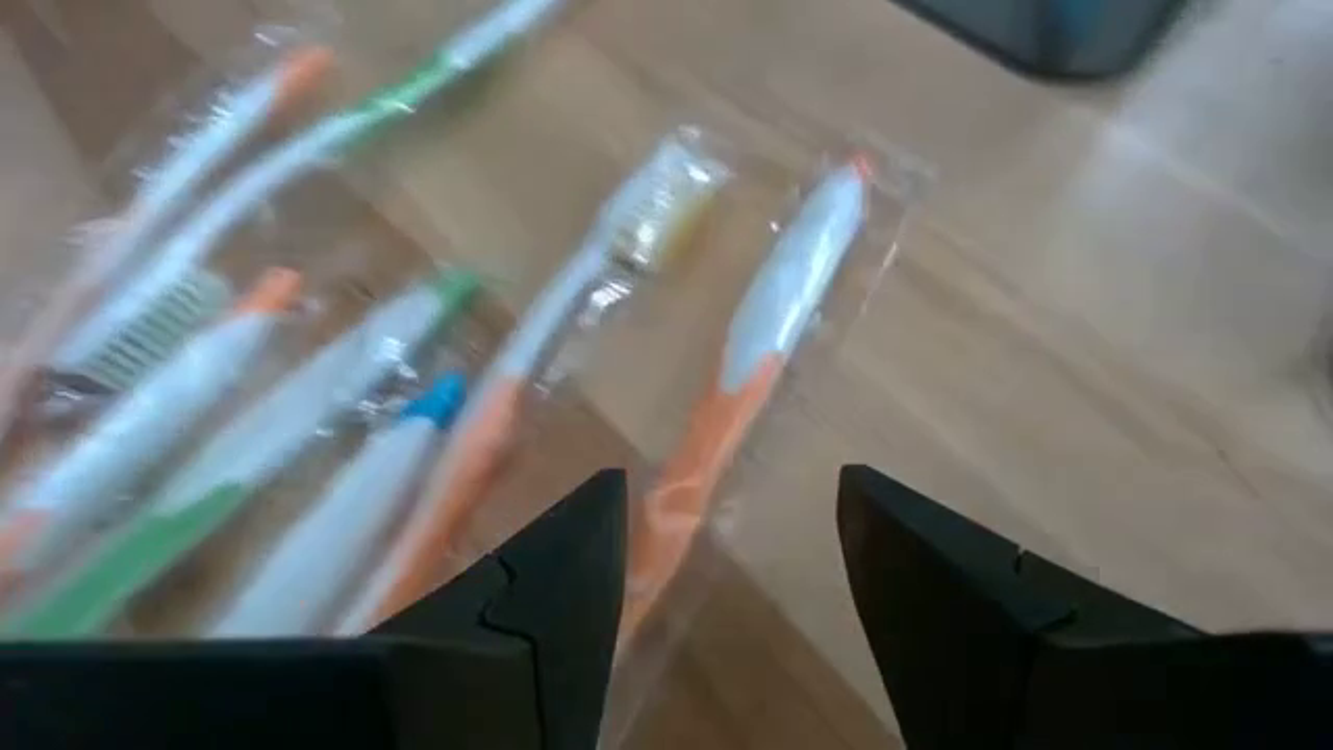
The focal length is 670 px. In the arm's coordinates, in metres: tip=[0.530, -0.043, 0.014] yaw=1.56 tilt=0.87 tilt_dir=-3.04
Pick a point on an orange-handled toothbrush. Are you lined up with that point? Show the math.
Orange-handled toothbrush: pixel (719, 419)
Spot straight below the gripper: (745, 517)
Error right in the picture ≈ -0.004 m
Error up in the picture ≈ 0.020 m
Picture right, in the arm's axes = (cos(yaw), sin(yaw)) = (cos(1.56), sin(1.56)) = (0.011, 1.000)
Picture up, in the arm's axes = (-sin(yaw), cos(yaw)) = (-1.000, 0.011)
Move = error right · picture right + error up · picture up = -0.004 · (0.011, 1.000) + 0.020 · (-1.000, 0.011) = (-0.020, -0.004) m
Goal = tip + move = (0.530, -0.043) + (-0.020, -0.004) = (0.510, -0.047) m
Distance to move = √((-0.020)² + (-0.004)²) = 0.02040 m
Lined up (within 0.02 m)? 0.02040 ≥ 0.02, so no
